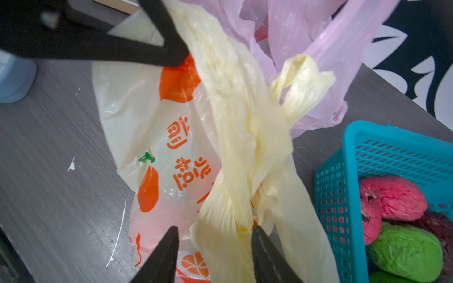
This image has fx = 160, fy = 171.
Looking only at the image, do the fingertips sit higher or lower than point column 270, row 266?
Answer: higher
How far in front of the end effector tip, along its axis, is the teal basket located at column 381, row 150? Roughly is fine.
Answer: around 12 cm
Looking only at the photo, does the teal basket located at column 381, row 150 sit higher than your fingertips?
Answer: yes
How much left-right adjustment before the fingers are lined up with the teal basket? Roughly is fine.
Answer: 21 cm right
